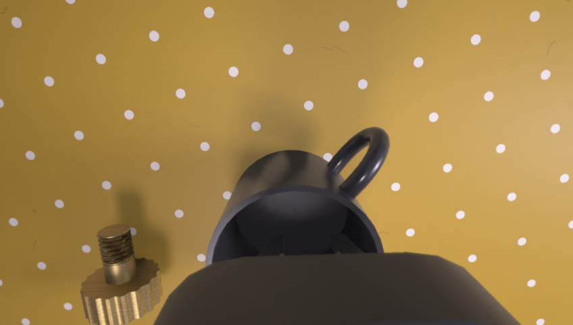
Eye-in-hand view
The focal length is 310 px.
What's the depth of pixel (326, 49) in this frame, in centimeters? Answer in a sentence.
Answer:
I'd estimate 20.2 cm.
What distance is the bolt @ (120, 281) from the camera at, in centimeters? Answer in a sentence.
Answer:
The bolt @ (120, 281) sits about 20.4 cm away.
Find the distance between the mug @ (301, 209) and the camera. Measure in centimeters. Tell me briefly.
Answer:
22.4 cm from the camera.
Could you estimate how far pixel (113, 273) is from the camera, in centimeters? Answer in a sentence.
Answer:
It's roughly 20.1 cm from the lens.
